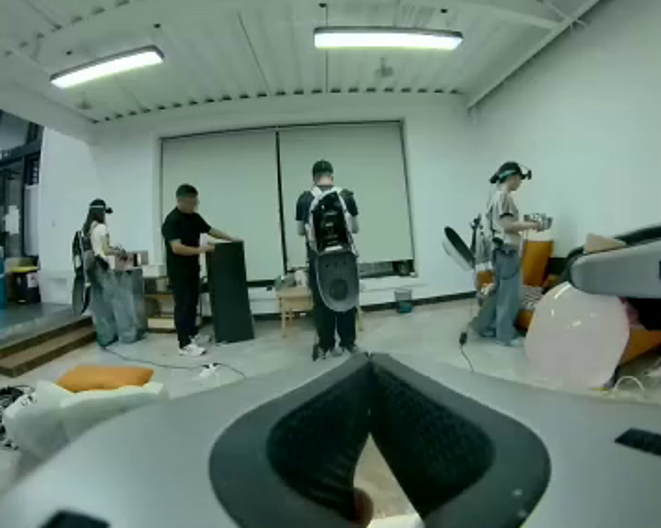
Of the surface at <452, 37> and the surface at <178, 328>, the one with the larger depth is the surface at <178, 328>.
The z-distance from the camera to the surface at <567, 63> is 1.6 m.
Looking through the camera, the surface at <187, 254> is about 2.6 m away.
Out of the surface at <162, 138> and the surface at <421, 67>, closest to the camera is the surface at <421, 67>.
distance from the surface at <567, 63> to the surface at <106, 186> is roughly 5.9 m
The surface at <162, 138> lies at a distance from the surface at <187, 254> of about 2.3 m.
